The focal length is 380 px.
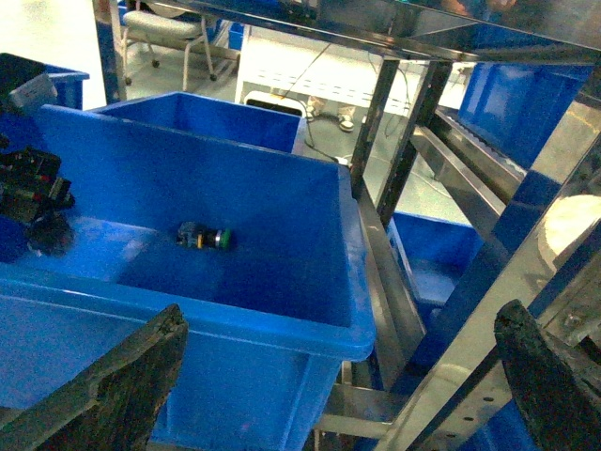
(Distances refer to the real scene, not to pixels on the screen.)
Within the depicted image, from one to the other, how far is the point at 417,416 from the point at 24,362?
0.366m

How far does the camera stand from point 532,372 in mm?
84

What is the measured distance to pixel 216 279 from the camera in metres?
0.535

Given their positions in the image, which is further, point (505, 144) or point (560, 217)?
point (505, 144)

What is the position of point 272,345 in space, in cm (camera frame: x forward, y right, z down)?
(24.8, -2.4, 7.3)

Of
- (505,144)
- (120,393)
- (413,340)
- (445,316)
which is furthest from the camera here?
(505,144)

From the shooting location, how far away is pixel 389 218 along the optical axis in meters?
1.089

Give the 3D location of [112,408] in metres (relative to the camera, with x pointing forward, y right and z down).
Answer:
(0.071, -0.037, 0.033)

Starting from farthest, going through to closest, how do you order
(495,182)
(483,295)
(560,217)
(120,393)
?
(495,182) → (483,295) → (560,217) → (120,393)

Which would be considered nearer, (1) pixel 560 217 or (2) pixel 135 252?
(1) pixel 560 217

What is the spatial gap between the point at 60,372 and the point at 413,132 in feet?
2.759

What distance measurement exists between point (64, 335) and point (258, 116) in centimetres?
82.9

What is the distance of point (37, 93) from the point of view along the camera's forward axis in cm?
31.4

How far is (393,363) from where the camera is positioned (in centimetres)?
49.2

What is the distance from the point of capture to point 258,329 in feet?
0.796

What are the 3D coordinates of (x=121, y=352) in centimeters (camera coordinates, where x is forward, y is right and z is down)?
(7.8, -3.9, 2.5)

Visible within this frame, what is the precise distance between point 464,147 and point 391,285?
1.081ft

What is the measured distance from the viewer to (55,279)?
0.240 metres

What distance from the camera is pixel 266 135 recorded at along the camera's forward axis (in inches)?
40.06

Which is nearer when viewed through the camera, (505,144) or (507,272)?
(507,272)

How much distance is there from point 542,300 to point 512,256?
0.104m

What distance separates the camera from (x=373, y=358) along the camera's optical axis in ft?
1.710

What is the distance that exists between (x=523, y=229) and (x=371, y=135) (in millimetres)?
747
